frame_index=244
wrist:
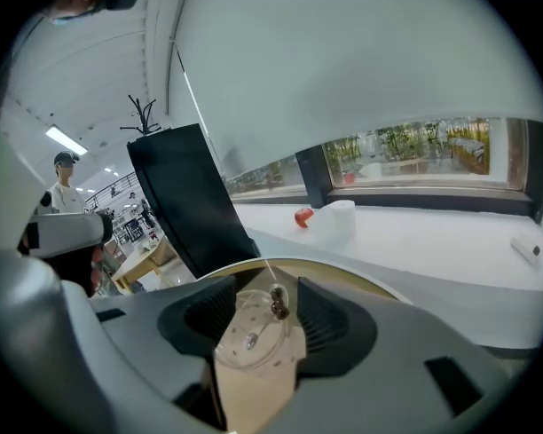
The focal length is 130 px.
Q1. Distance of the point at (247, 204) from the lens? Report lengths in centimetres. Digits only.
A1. 129.7

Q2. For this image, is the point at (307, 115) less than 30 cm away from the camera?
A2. no

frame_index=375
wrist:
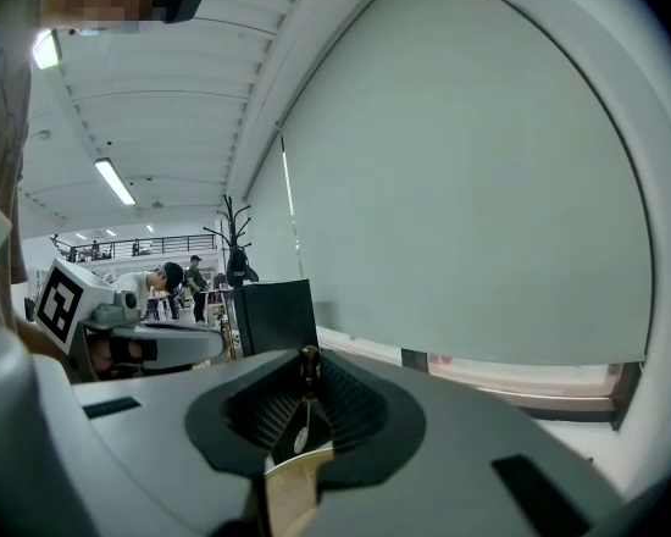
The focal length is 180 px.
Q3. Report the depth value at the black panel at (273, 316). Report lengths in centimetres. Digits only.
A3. 83.3

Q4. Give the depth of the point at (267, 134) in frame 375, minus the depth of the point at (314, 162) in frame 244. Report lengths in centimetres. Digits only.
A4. 108.9

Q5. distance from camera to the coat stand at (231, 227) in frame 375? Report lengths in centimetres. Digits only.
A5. 121.9

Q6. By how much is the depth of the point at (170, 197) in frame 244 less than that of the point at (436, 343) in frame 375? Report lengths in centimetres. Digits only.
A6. 10.3

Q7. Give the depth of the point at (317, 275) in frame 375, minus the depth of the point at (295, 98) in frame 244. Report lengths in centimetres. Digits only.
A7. 90.6

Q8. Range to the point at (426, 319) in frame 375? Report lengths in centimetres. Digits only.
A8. 69.5

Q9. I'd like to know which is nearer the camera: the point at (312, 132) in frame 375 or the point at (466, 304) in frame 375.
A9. point at (466, 304) in frame 375

